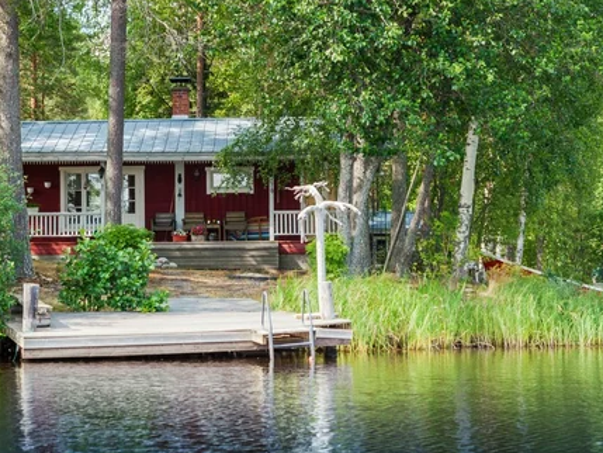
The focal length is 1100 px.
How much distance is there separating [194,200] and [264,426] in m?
19.6

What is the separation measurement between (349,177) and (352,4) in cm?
488

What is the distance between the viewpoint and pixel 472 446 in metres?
10.9

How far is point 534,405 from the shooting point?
1314cm

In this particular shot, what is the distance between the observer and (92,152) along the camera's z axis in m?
29.3

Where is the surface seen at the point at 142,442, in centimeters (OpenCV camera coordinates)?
(-159, 216, 1094)

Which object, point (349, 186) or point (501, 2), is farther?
point (349, 186)

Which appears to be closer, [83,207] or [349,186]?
[349,186]

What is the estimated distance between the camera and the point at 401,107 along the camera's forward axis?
19896 mm

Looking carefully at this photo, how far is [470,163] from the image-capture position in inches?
936

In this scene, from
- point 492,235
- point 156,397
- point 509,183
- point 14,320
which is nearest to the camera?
point 156,397

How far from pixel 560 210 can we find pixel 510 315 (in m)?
18.6

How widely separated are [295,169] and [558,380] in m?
14.2

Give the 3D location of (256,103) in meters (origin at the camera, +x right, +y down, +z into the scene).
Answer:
(-1.10, -3.00, 26.82)

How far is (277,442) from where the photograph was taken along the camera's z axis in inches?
433

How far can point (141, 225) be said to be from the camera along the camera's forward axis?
30990 millimetres

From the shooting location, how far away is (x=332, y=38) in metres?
19.8

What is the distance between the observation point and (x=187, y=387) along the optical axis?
1434 cm

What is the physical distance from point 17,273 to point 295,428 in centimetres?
1165

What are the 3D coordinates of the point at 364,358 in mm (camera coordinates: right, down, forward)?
(1010, 2102, 17628)

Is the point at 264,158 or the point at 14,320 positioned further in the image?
the point at 264,158

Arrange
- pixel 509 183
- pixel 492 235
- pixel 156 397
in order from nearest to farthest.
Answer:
1. pixel 156 397
2. pixel 509 183
3. pixel 492 235

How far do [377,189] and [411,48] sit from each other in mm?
11887
